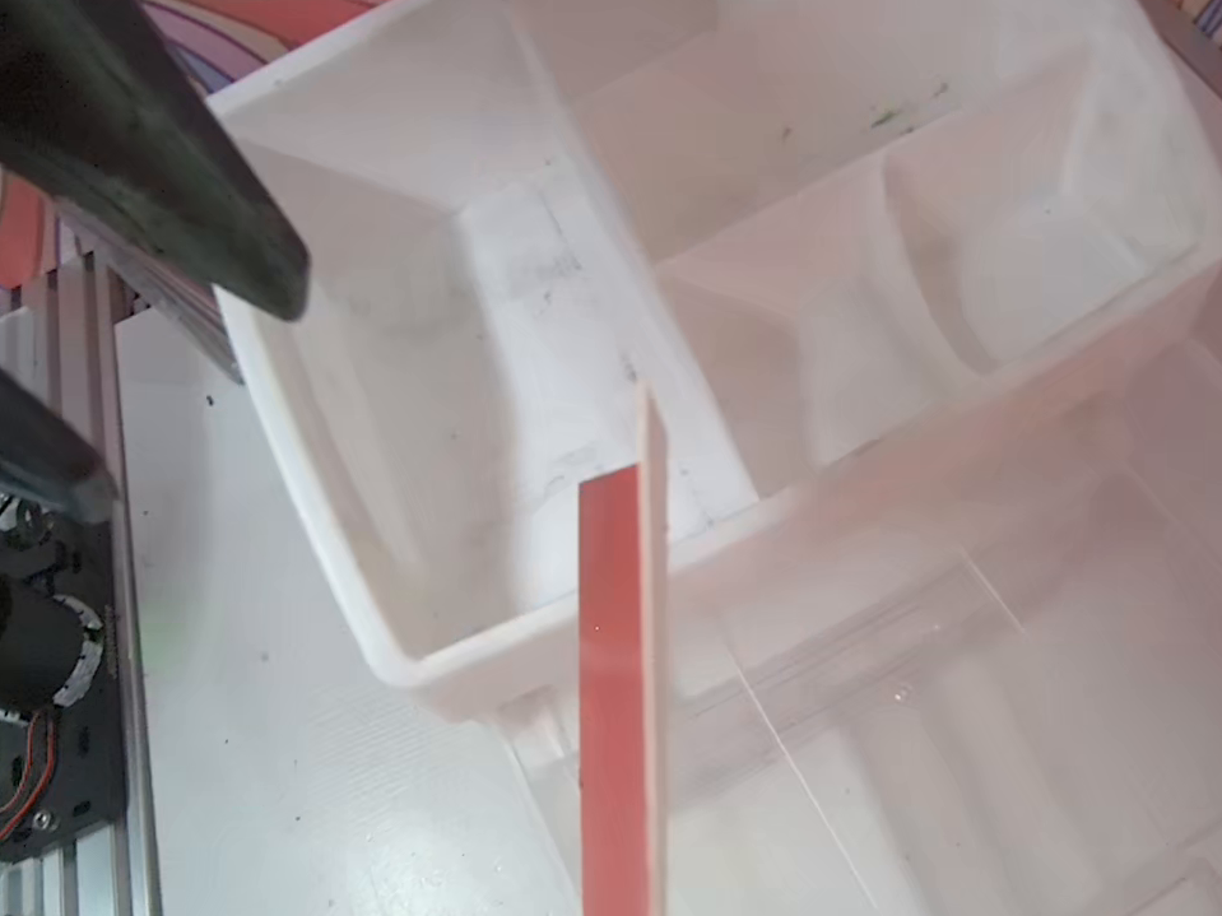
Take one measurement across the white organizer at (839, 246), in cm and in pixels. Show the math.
Physical size ≈ 23.8 cm
Edge pixels: (273, 444), (1132, 0)
Size in pixels = √((1132 - 273)² + (444 - 0)²) = 967 px
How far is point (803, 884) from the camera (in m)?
0.383
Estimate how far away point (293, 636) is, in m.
0.483
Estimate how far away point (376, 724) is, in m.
0.452
